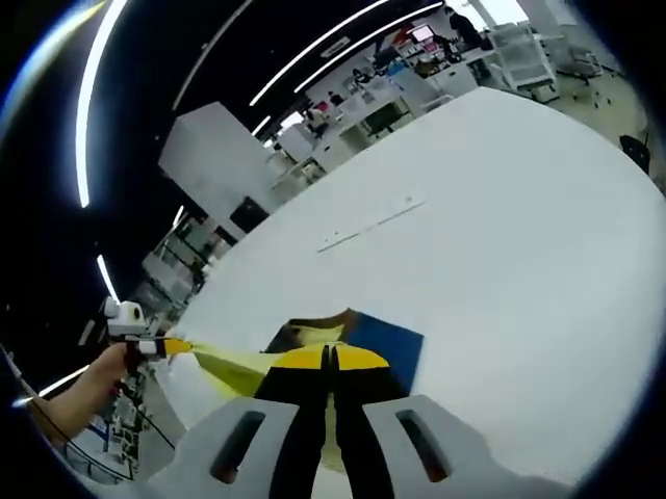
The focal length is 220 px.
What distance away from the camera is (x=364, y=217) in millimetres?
512

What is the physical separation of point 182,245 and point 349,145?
639.8cm

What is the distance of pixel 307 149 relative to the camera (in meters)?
2.33

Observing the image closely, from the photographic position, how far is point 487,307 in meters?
0.19

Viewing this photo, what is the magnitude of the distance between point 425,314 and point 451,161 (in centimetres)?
35.7

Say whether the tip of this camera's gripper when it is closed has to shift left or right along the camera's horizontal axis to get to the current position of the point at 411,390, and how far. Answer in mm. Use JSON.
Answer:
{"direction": "right", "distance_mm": 77}

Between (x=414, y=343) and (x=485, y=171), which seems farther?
(x=485, y=171)

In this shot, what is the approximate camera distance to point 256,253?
0.97 metres

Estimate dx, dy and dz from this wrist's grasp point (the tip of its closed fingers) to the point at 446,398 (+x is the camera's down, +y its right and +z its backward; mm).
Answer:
(93, 104, -30)

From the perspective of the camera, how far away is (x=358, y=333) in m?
0.28

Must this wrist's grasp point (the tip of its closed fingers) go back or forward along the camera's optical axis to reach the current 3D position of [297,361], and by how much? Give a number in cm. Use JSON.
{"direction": "back", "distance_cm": 3.8}

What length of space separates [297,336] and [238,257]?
0.96m

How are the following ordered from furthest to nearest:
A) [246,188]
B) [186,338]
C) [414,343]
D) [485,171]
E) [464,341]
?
[246,188]
[186,338]
[485,171]
[414,343]
[464,341]

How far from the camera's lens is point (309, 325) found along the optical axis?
35.9cm

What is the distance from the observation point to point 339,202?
0.69 metres

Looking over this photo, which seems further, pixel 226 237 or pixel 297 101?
pixel 297 101

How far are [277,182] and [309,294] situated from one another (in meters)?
2.43

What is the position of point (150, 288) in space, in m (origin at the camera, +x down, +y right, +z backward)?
(1.193, -5.418, -4.925)

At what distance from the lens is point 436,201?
1.215 ft

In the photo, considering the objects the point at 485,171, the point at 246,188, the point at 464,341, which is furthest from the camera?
the point at 246,188

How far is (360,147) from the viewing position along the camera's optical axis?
7.927ft

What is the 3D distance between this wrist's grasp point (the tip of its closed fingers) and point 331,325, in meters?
0.22

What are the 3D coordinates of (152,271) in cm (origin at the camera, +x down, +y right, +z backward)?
(71.0, -550.6, -516.4)

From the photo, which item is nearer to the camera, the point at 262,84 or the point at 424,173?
the point at 424,173

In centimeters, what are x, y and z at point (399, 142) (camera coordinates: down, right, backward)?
(-38.3, 24.8, -70.1)

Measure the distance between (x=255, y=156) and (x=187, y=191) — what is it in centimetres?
127.2

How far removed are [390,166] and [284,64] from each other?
5.04 metres
